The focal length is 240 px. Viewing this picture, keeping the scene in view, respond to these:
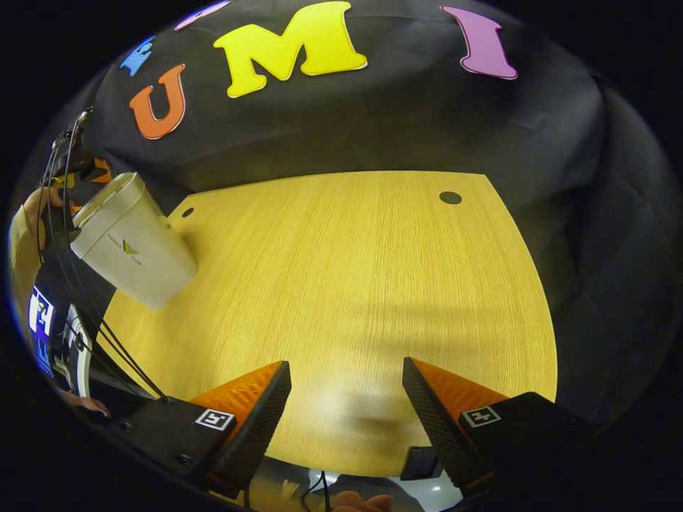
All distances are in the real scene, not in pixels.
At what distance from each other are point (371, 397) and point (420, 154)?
639 millimetres

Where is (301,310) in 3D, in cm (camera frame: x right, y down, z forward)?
(-6.7, 10.1, 36.6)

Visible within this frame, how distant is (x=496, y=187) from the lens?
0.570 m

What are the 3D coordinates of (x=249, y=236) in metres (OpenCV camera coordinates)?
(-0.224, -0.057, 0.532)

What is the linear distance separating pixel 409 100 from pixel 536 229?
0.679 meters

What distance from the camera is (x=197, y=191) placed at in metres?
0.761

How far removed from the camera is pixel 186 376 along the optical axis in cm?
29.9

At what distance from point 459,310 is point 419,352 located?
0.099 meters

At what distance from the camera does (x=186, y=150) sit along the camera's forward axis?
0.571 meters

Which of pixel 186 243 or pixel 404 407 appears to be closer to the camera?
pixel 404 407

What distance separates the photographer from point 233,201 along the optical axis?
684 millimetres

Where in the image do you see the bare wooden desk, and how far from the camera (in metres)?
(354, 283), 0.386 metres

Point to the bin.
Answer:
(132, 248)

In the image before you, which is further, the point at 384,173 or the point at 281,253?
the point at 384,173

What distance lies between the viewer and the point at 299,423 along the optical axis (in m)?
0.235

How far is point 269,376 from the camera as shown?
0.388ft

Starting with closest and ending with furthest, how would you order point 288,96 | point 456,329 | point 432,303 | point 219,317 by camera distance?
point 456,329 < point 432,303 < point 219,317 < point 288,96

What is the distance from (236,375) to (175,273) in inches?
11.86

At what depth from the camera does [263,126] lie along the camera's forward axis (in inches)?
20.14
